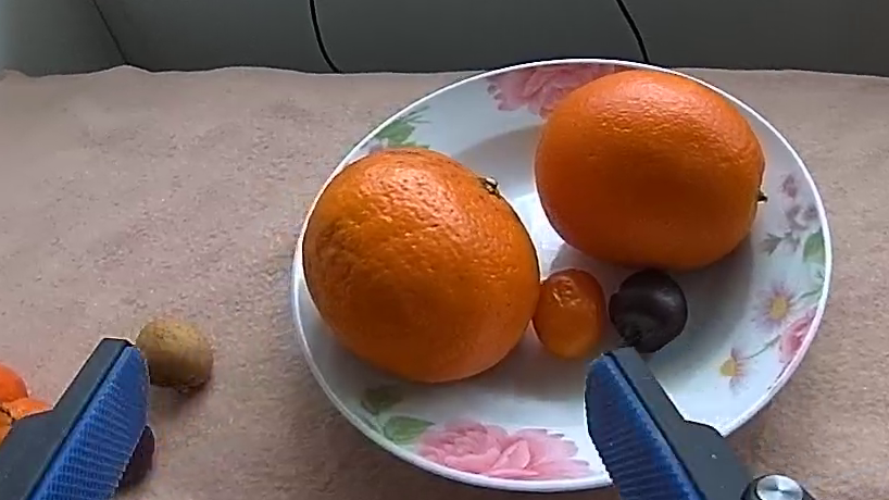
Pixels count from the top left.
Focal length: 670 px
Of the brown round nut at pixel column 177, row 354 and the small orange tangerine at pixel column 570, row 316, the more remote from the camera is the brown round nut.
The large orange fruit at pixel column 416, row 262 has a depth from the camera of 167 mm.
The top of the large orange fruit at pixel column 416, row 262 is 73 mm above the tabletop.
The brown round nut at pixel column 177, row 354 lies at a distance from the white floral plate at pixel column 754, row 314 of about 193 mm.
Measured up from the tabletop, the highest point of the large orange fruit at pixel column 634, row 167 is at 67 mm.
